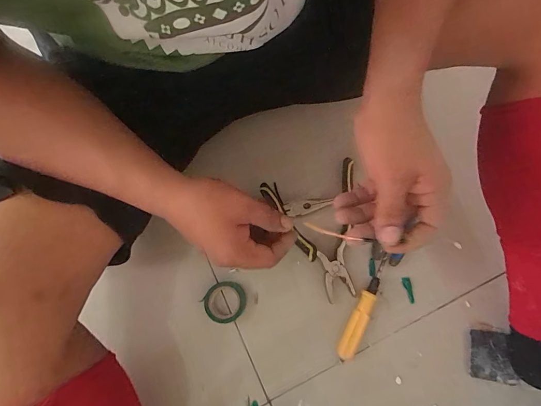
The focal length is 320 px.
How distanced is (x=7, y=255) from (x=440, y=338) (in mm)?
523

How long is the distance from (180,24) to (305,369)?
43.3 cm

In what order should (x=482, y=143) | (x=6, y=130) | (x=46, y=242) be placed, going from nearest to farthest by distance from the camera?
(x=6, y=130)
(x=46, y=242)
(x=482, y=143)

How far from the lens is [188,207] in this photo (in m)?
0.32

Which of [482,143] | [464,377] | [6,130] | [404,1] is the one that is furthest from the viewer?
[464,377]

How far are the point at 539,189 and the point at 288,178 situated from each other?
1.048 ft

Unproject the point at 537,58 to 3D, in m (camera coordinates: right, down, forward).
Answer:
(0.264, -0.143, 0.301)

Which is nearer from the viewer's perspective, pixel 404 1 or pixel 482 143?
pixel 404 1

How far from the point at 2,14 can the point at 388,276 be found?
488 millimetres

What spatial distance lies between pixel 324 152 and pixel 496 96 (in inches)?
9.18

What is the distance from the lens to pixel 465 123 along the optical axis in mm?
377

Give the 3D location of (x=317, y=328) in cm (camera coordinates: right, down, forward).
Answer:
(6.9, 17.9, 45.5)

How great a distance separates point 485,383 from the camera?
423mm

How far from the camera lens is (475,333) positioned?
1.427 ft

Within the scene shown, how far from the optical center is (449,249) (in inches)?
18.65

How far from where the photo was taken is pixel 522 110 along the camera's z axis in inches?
13.13

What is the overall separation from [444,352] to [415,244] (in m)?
0.27

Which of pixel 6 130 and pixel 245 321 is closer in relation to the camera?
pixel 6 130

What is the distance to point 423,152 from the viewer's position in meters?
0.25

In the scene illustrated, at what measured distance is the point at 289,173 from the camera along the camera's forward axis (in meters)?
0.51

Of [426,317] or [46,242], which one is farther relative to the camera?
[426,317]

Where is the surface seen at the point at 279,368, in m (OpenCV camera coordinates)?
(0.014, 0.230, 0.448)

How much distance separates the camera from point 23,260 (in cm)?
32.2
